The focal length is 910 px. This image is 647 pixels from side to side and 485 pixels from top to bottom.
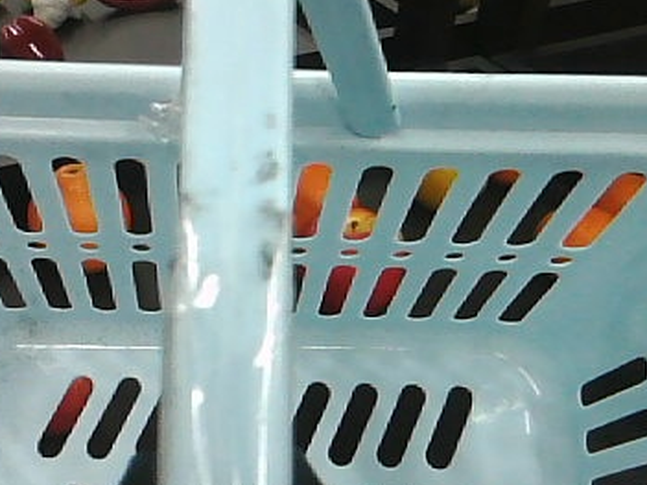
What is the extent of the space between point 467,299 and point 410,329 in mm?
23

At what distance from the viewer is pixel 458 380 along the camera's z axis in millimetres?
346

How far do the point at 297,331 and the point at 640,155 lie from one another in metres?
0.14

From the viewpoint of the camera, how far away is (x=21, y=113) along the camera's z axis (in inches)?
8.75

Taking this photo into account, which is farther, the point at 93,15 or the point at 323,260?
the point at 93,15

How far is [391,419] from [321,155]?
0.14 meters

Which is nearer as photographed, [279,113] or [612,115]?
[279,113]

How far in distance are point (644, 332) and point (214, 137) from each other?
225mm

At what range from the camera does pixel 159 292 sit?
1.079 ft

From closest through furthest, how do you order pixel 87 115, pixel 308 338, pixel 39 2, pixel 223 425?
pixel 223 425 < pixel 87 115 < pixel 308 338 < pixel 39 2

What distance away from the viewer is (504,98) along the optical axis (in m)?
0.23

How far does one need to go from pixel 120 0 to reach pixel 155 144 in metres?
1.17

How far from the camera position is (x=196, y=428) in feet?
0.30

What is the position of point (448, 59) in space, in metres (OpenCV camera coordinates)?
(0.150, -0.221, 1.145)

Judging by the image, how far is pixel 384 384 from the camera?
0.34 metres

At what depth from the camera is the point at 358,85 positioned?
201 mm

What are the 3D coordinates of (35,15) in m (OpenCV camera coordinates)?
(-0.400, -0.316, 1.249)

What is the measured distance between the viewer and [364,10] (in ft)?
0.57

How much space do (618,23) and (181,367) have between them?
1.40m

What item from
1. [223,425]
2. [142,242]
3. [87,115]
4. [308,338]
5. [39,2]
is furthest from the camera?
[39,2]

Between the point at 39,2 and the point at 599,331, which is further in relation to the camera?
the point at 39,2

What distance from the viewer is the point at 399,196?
0.26 meters

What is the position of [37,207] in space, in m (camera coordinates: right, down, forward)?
(-0.085, -0.011, 0.265)
